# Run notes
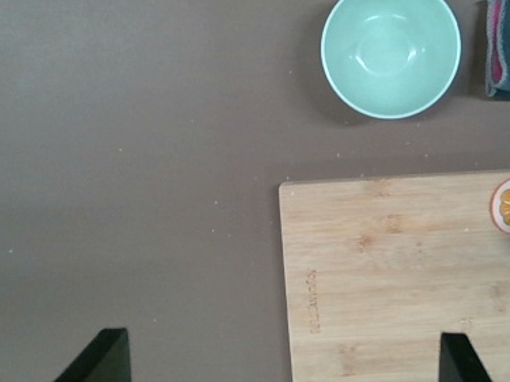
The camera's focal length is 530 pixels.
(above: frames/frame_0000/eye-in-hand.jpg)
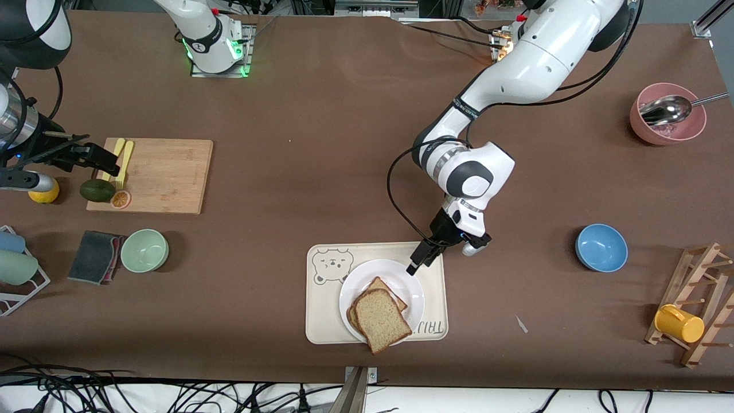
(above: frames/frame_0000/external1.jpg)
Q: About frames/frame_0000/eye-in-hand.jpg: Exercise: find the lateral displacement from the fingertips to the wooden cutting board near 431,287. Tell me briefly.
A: Measured left/right from the fingertips, the wooden cutting board near 431,287 sits 121 millimeters right.
